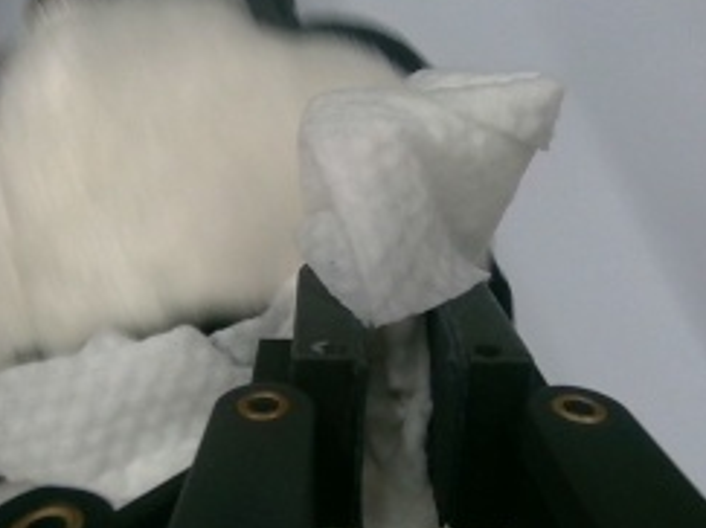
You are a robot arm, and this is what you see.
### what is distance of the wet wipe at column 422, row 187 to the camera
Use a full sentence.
The estimated depth of the wet wipe at column 422, row 187 from the camera is 7.8 cm.

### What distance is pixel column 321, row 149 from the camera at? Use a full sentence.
The picture puts pixel column 321, row 149 at a depth of 7.7 cm.

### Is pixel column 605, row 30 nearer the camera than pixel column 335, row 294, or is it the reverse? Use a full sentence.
When pixel column 605, row 30 and pixel column 335, row 294 are compared by distance to the camera, the closer is pixel column 335, row 294.

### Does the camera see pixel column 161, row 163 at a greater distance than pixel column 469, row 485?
yes

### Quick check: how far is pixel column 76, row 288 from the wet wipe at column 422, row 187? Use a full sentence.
Between pixel column 76, row 288 and the wet wipe at column 422, row 187, the distance is 5.3 cm.

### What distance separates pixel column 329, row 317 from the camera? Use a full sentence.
From the lens, pixel column 329, row 317 is about 8.1 cm away.

